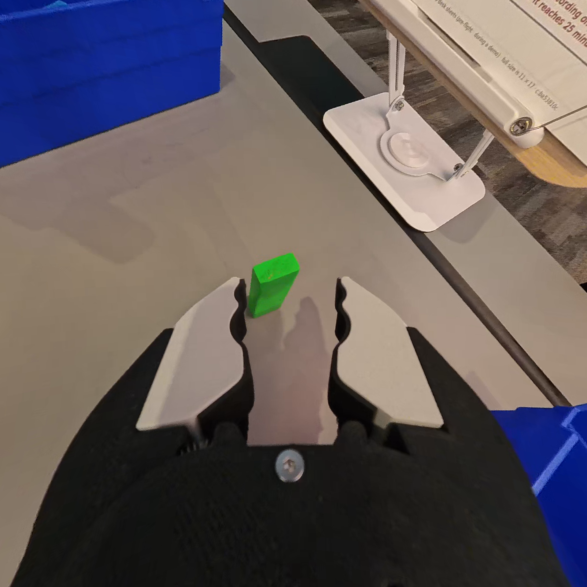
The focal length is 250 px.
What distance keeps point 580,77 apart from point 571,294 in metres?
0.284

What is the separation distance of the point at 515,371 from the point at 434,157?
29.8cm

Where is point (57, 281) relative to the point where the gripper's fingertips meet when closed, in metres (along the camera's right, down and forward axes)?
(-0.204, -0.004, 0.070)

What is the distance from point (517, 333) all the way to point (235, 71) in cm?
50.3

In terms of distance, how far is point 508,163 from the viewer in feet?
5.427

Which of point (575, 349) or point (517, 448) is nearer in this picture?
point (517, 448)

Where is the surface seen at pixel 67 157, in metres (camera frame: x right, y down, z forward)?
(-0.234, -0.141, 0.256)

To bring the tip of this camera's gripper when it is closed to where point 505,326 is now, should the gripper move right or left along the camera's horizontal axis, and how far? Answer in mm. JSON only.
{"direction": "right", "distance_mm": 252}

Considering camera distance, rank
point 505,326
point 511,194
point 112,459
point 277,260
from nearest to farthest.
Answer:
point 112,459, point 277,260, point 505,326, point 511,194

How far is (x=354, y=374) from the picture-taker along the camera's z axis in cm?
7.4

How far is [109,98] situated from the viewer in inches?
9.85

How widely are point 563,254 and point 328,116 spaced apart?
1.874m

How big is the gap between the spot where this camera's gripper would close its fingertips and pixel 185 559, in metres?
0.118

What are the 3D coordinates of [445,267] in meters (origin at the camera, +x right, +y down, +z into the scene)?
(0.188, -0.033, 0.304)

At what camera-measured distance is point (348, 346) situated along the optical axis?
0.084 meters

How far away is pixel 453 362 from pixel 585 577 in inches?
7.73

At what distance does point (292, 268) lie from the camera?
0.161 metres

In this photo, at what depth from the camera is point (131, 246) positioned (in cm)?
23.7

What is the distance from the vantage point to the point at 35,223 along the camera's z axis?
22.8 centimetres

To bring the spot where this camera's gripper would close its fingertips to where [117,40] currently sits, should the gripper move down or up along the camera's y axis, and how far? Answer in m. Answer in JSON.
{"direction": "up", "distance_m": 0.217}

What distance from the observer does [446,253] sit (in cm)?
31.1

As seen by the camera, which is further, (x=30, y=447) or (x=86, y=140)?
(x=86, y=140)

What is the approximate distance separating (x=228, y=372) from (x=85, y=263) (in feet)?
0.761

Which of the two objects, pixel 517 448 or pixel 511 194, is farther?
pixel 511 194

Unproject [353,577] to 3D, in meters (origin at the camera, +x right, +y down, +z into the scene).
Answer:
(0.009, 0.043, 0.038)

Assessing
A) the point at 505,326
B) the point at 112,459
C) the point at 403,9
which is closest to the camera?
the point at 112,459

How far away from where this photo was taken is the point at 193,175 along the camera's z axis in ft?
0.911
